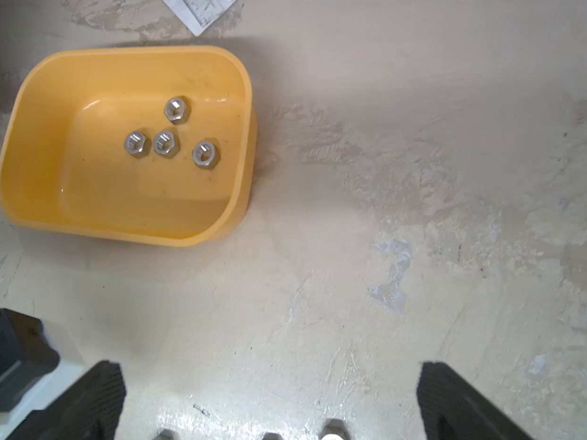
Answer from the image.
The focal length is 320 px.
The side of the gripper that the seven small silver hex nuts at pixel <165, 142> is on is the left.
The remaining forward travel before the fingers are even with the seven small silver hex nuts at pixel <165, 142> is 10.7 in.
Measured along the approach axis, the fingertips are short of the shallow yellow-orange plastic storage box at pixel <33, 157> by 10.0 in.
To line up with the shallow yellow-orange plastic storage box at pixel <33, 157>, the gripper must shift left.
